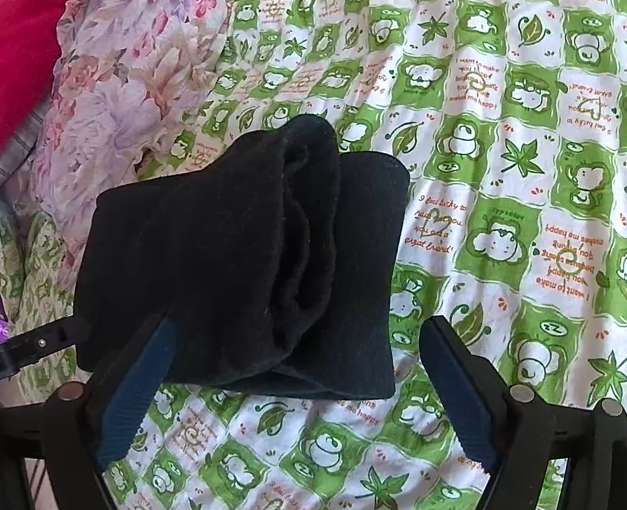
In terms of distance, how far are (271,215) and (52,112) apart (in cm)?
45.6

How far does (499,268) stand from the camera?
16.6 cm

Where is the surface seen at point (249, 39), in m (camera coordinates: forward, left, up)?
(0.349, 0.071, 0.246)

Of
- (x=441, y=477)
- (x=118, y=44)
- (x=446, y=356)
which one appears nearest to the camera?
(x=446, y=356)

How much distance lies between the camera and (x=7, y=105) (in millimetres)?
322

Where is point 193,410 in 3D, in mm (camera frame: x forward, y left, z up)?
(226, 83, -112)

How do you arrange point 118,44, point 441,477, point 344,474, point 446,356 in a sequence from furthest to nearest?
point 118,44 → point 344,474 → point 441,477 → point 446,356

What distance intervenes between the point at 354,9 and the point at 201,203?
9.03 inches

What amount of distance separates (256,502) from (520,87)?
0.301m

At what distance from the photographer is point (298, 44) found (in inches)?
12.26

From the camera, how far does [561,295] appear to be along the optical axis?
14.4 cm

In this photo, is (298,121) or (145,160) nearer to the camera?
(298,121)

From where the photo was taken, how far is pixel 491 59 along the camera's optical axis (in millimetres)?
186

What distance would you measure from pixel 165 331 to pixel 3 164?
0.557 m

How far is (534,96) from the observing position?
172mm

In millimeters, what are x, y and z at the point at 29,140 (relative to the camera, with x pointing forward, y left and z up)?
(423, 464, 176)

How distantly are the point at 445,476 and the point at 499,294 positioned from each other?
9.5cm

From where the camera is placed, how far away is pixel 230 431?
8.20 inches

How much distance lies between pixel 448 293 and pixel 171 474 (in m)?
0.227

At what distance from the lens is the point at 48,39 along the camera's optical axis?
32.4 centimetres

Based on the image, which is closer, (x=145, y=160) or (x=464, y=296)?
(x=464, y=296)

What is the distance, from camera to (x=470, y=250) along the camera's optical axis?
178 millimetres

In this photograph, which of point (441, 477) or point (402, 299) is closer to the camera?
point (441, 477)
